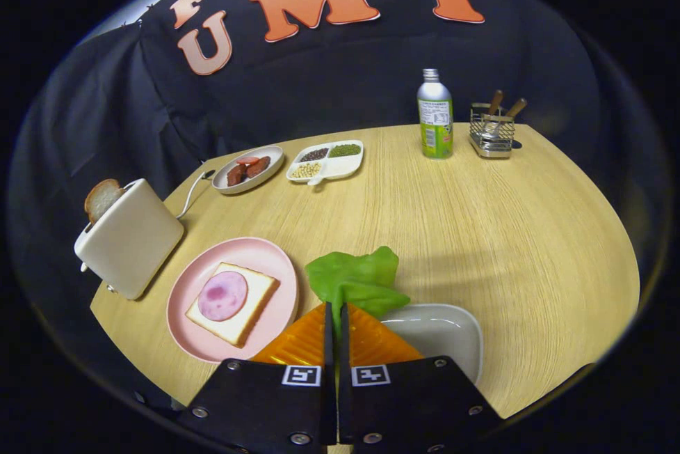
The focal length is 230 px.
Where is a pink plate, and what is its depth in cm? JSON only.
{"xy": [249, 253], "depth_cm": 31.2}
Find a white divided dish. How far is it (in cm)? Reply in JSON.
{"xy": [339, 167], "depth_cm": 44.4}
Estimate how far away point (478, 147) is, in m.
0.37
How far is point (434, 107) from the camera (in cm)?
32.3
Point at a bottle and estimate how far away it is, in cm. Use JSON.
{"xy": [434, 97], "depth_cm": 31.2}
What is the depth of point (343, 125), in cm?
71.5
